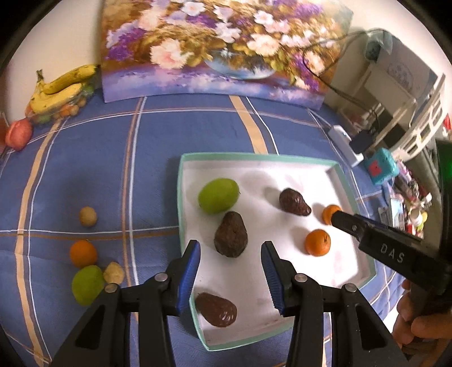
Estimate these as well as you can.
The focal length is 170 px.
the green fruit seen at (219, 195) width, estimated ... 4.8 centimeters
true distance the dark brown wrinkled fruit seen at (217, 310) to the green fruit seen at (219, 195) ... 12.2 centimeters
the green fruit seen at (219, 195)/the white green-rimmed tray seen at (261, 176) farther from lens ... the white green-rimmed tray
